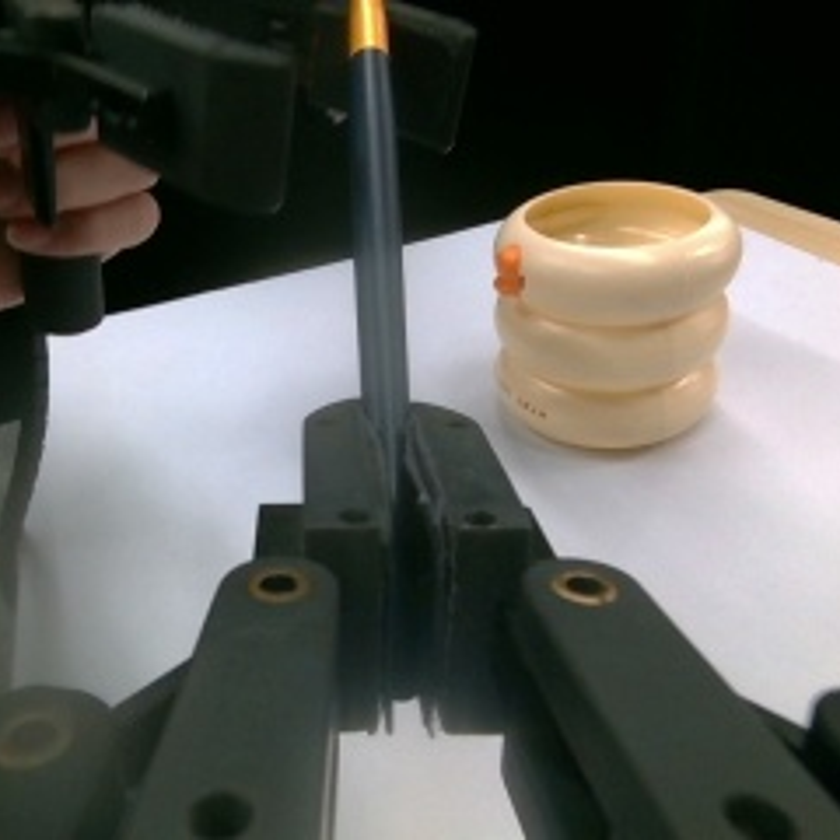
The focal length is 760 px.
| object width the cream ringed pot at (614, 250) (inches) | 4 |
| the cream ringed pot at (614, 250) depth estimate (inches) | 12 |
